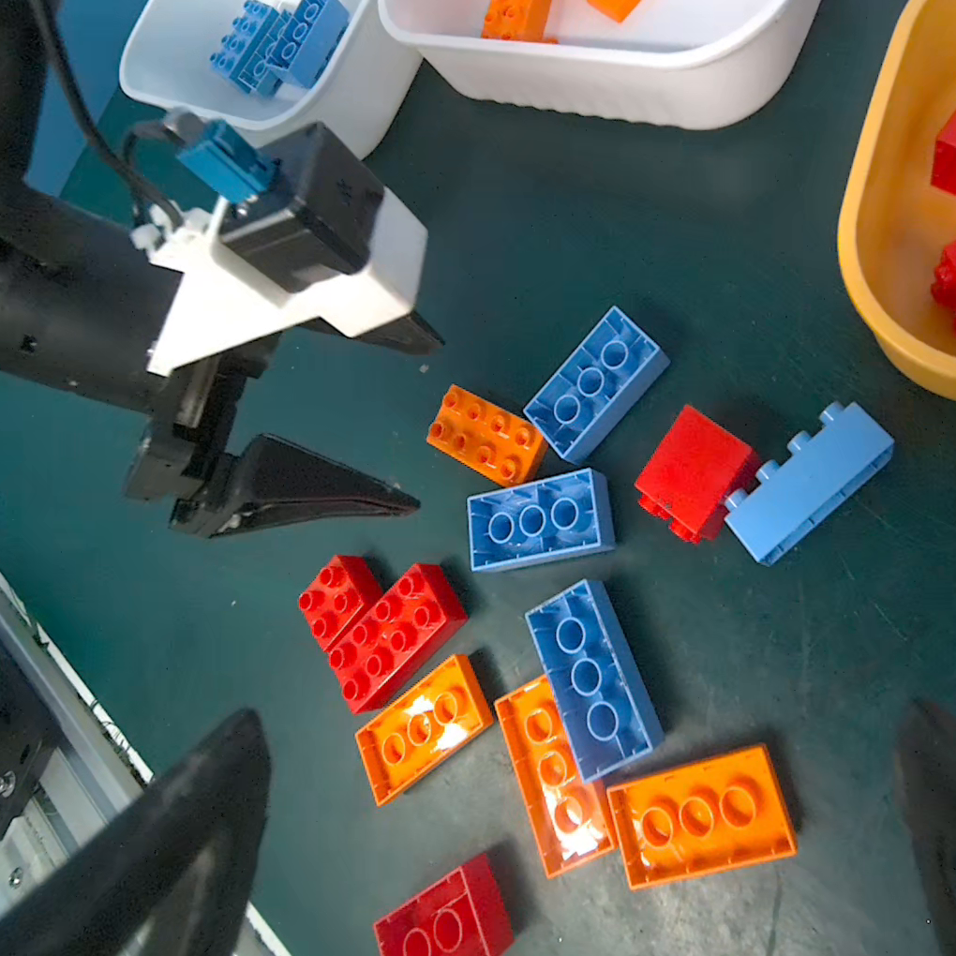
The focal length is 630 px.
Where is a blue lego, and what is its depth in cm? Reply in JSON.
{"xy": [835, 460], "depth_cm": 23.5}
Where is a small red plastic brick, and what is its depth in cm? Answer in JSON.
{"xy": [447, 933], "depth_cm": 25.6}
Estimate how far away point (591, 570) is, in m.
0.29
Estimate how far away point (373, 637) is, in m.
0.31
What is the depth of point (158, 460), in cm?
21.5
